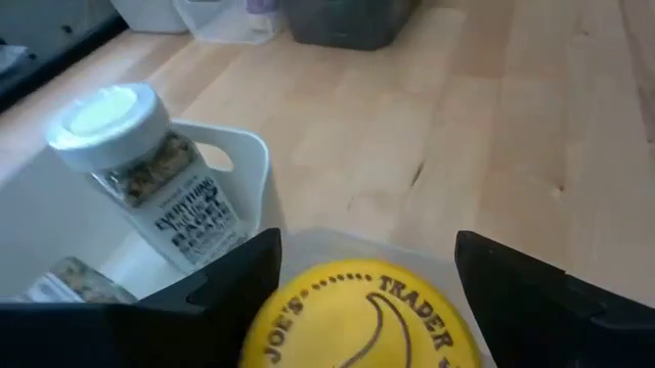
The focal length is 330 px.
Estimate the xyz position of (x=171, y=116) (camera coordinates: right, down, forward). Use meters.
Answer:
(-0.154, -0.070, 0.319)

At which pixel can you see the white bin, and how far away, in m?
(241,153), 0.172 m

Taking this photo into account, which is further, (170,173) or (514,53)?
(514,53)

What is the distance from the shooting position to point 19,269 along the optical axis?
7.18 inches

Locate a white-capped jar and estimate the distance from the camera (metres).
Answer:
(143,163), 0.141 metres

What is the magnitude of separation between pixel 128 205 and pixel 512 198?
217 millimetres

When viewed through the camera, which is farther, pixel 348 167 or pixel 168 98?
pixel 168 98

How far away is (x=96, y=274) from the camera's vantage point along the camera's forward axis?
17.2 cm

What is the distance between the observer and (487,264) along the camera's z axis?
8.5 centimetres

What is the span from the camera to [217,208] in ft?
0.591

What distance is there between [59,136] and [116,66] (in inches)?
13.31

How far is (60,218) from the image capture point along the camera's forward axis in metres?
0.195

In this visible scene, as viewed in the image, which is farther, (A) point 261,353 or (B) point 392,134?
(B) point 392,134

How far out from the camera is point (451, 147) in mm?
246

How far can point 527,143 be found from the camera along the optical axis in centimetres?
24.0

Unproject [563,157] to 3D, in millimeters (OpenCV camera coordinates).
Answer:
(161, -21, 228)

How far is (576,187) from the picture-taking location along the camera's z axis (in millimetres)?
212

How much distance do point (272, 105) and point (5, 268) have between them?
0.215 m

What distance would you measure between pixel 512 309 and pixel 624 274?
15.3 cm
